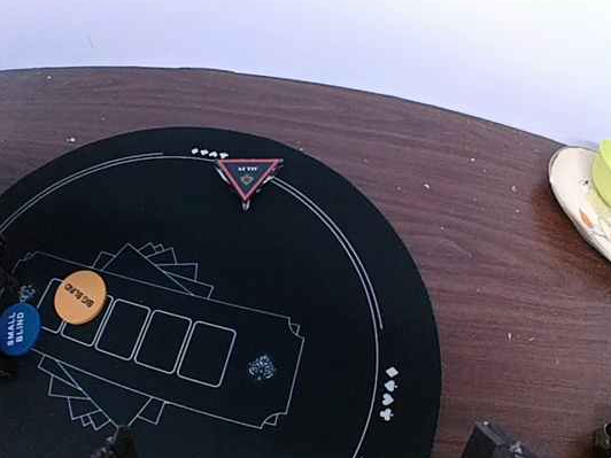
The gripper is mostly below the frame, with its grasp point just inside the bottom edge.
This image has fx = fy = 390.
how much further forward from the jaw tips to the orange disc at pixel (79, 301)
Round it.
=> Around 18 centimetres
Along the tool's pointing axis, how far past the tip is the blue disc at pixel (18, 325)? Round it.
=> Around 15 centimetres
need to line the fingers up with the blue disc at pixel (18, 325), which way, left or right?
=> Left
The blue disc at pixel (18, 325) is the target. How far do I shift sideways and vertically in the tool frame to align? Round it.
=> Left: 24 centimetres and down: 8 centimetres
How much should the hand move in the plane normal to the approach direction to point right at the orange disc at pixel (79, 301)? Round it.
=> Left: 18 centimetres and down: 7 centimetres
